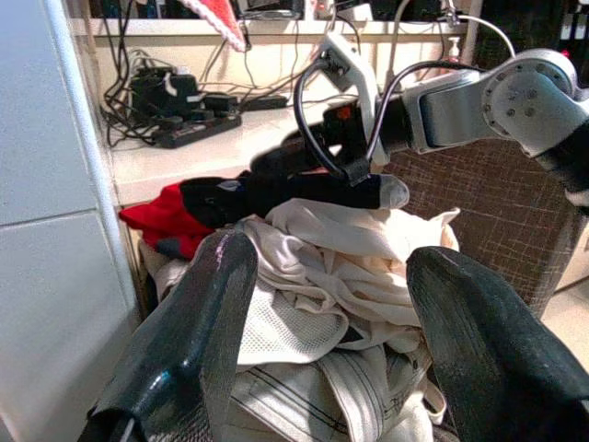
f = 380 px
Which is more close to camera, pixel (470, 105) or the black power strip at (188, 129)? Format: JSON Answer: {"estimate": "pixel (470, 105)"}
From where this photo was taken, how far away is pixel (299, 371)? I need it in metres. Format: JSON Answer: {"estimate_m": 0.343}
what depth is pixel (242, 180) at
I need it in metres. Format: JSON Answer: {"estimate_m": 0.365}
